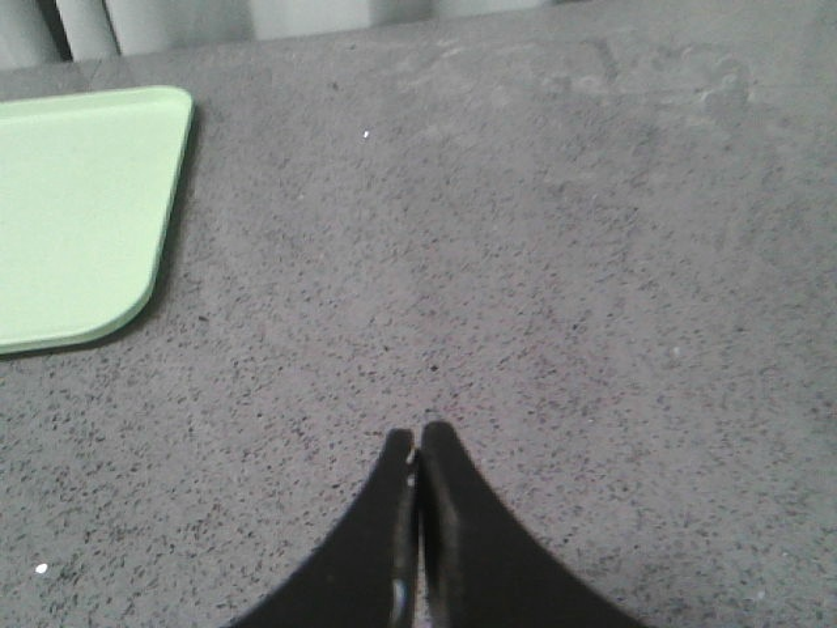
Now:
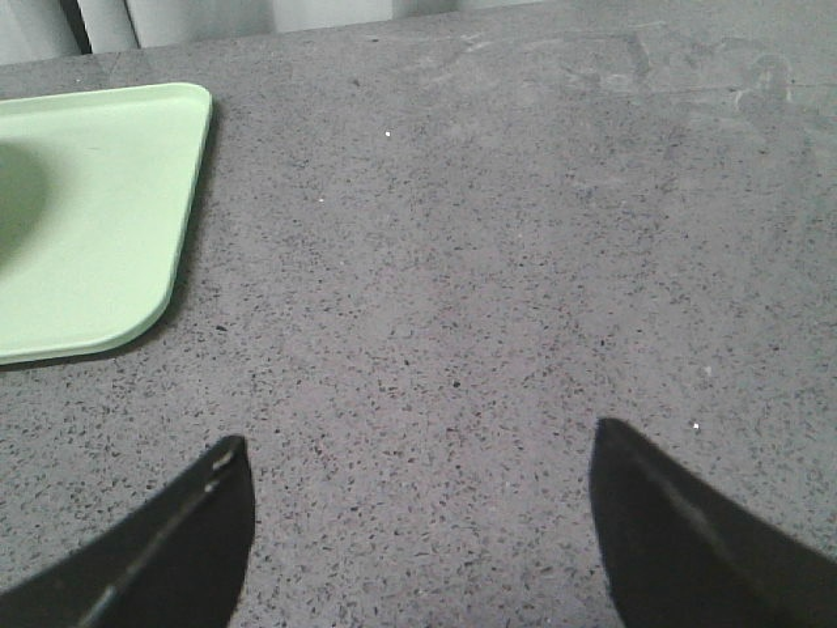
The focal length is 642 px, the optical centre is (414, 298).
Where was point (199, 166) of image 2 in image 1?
[180, 166]
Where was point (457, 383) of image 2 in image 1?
[434, 367]
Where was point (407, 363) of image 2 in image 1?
[386, 348]
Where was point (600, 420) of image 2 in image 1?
[573, 399]
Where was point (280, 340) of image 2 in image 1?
[261, 329]
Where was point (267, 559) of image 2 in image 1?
[250, 535]
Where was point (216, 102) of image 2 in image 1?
[197, 106]
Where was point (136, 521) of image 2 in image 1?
on the gripper
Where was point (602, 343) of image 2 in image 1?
[574, 327]
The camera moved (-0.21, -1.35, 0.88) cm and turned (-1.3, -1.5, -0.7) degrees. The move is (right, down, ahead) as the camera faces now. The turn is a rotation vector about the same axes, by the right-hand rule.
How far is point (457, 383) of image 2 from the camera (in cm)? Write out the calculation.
In image 1: (434, 367)
Lens distortion: small
Corrected for the turn = (434, 367) rotated by (1.3, 1.5, 0.7) degrees = (450, 353)
Shift in y = 353 − 383 = -30 px
Pixels from centre = 353 − 298 = 55 px
Depth = (focal length × move down − pixels from centre × move ahead) ÷ shift = (642 × (-1.35) − 55 × 0.88) ÷ (-30) = (-866.7 − 48.4) ÷ (-30) = -915.1 ÷ (-30) = 30.5 cm
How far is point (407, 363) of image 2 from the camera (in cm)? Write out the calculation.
In image 1: (386, 348)
Lens distortion: small
Corrected for the turn = (386, 348) rotated by (1.3, 1.5, 0.7) degrees = (402, 333)
Shift in y = 333 − 363 = -30 px
Pixels from centre = 333 − 298 = 35 px
Depth = (focal length × move down − pixels from centre × move ahead) ÷ shift = (642 × (-1.35) − 35 × 0.88) ÷ (-30) = (-866.7 − 30.8) ÷ (-30) = -897.5 ÷ (-30) = 29.9 cm
